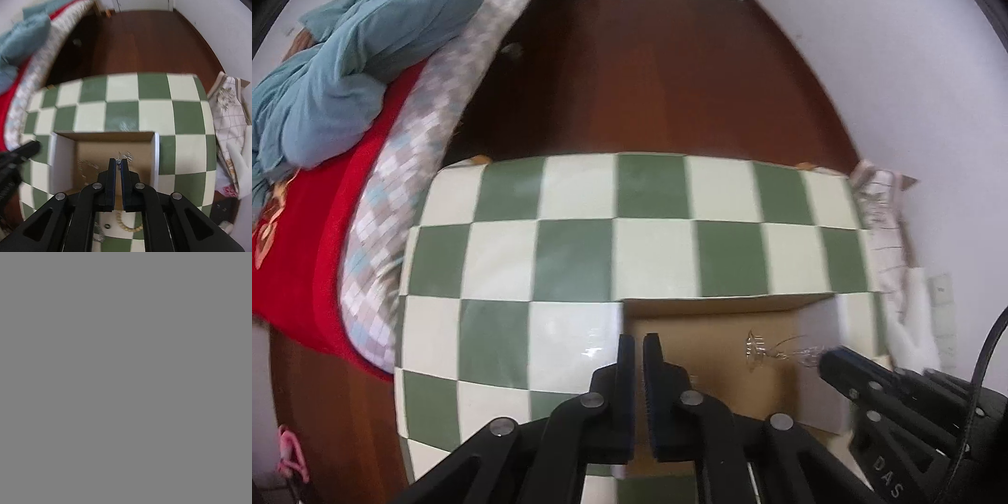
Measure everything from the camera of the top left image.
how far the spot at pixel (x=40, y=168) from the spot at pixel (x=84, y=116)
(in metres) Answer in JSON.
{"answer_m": 0.195}
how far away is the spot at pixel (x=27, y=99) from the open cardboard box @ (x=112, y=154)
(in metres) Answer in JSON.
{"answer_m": 0.430}
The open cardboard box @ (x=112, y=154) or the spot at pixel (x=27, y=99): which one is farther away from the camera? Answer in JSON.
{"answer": "spot at pixel (x=27, y=99)"}
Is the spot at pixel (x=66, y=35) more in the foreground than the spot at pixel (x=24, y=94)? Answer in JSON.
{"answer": false}
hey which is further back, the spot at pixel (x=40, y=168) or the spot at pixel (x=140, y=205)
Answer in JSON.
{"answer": "spot at pixel (x=40, y=168)"}
